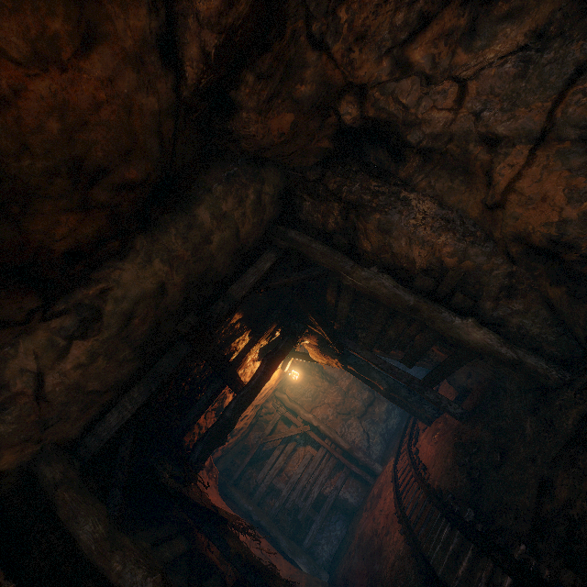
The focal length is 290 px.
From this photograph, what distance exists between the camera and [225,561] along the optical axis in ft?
17.4

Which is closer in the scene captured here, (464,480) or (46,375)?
(46,375)

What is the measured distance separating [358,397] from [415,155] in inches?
396

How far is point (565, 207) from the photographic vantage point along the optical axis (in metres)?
2.93

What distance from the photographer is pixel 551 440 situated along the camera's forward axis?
3109mm

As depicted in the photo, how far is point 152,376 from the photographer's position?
12.9 ft

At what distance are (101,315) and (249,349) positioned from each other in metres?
3.13

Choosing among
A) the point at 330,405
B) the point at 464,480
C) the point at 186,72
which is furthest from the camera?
the point at 330,405

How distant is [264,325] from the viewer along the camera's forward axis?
6355mm

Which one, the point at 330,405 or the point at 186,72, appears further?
the point at 330,405

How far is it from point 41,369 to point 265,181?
3.62 m

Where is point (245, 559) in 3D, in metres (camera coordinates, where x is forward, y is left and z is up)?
(4.54, 0.75, -4.11)

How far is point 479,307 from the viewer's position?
12.8ft

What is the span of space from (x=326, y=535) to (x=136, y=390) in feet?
31.9

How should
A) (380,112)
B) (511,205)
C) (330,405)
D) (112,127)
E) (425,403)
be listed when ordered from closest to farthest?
1. (112,127)
2. (511,205)
3. (380,112)
4. (425,403)
5. (330,405)

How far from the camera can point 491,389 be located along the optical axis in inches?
211

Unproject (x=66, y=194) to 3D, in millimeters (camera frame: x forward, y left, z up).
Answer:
(2609, 2018, 877)

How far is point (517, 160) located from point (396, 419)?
35.9 ft

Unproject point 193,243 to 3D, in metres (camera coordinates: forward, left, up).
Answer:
(3.96, 1.34, 0.67)

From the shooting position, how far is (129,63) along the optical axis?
2.55 m

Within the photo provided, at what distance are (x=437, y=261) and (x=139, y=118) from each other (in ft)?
12.5

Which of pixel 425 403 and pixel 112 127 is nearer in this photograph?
pixel 112 127

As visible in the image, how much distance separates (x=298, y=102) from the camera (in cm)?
361
